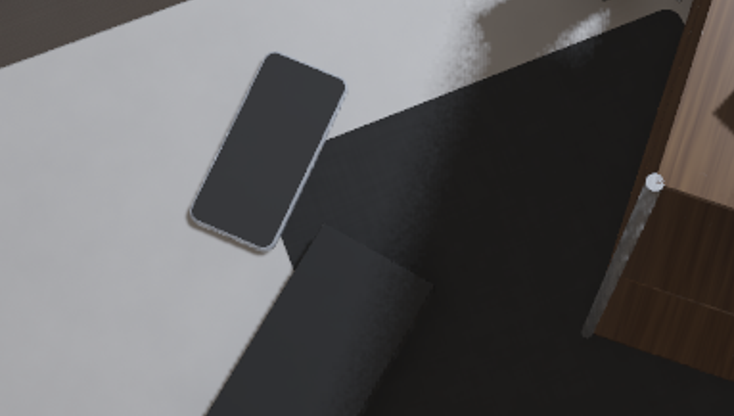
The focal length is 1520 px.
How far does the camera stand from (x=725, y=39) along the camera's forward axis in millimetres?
714

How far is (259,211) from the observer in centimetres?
115.6

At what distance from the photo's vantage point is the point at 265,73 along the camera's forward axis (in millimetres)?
1182

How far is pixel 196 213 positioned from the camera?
3.802ft

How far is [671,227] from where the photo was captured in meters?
0.91

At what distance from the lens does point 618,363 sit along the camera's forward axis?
1118mm

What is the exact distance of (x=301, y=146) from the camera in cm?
116.6

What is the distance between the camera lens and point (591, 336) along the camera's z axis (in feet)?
3.69
